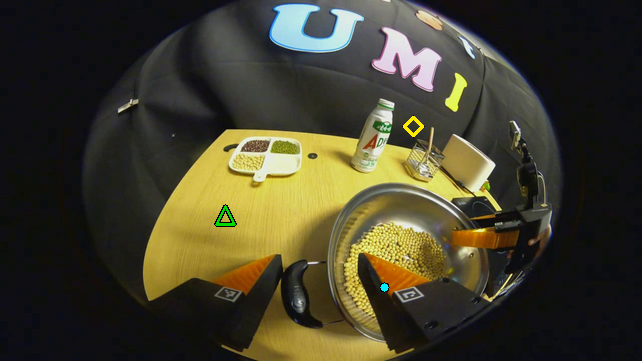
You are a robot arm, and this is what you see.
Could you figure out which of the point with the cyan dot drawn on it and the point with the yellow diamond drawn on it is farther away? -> the point with the yellow diamond drawn on it
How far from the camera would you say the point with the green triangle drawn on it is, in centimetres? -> about 21.4 cm
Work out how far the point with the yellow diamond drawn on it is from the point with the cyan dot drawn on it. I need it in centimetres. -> about 80.0 cm
